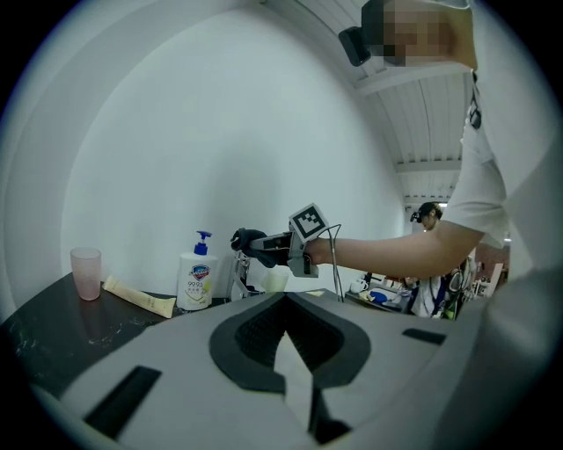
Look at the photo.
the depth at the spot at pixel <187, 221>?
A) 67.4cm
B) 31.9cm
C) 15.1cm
B)
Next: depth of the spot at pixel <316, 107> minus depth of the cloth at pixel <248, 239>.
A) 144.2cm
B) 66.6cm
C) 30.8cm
C)
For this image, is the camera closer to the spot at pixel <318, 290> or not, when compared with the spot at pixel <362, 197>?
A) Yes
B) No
A)
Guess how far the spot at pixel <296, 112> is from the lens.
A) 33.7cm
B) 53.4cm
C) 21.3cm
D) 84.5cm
B)
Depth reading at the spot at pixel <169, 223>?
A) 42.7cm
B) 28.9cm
B)
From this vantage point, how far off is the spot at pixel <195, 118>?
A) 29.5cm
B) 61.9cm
A)
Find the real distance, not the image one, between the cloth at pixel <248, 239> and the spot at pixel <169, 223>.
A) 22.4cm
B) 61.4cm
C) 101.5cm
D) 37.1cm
A)
